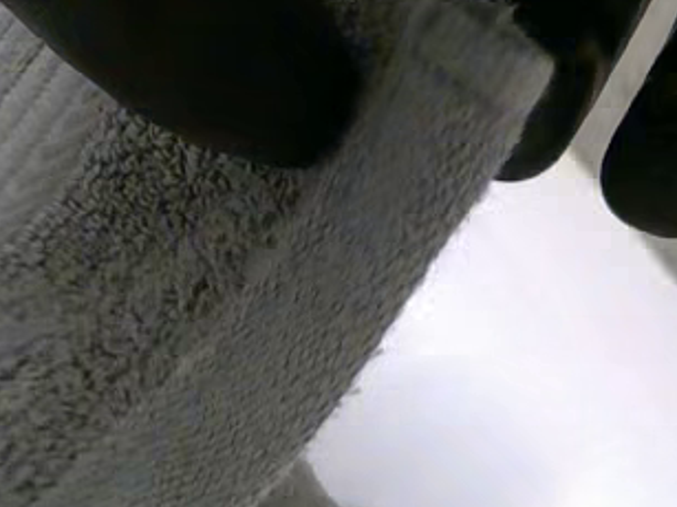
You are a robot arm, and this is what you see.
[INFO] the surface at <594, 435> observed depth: 45.1 cm
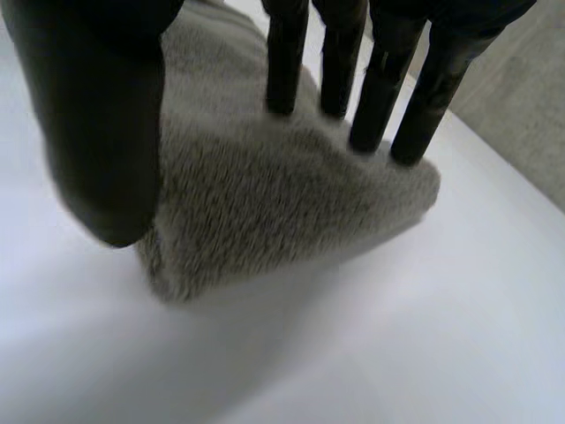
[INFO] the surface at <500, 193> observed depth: 46.4 cm
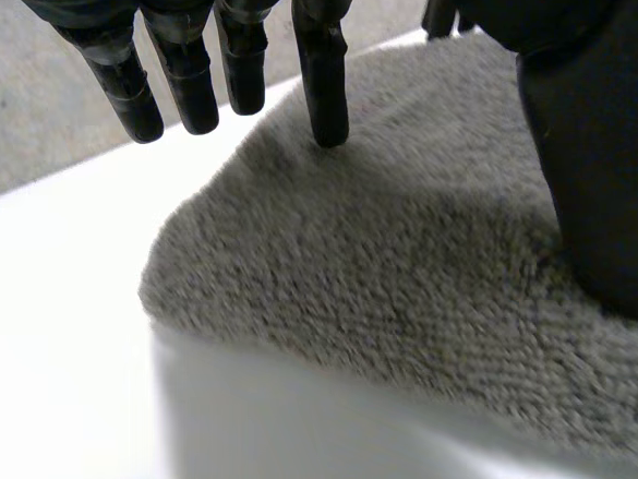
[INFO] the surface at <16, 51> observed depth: 54.4 cm
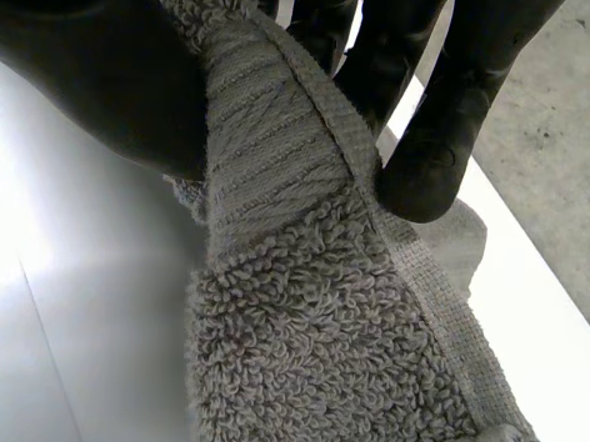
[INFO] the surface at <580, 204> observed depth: 54.9 cm
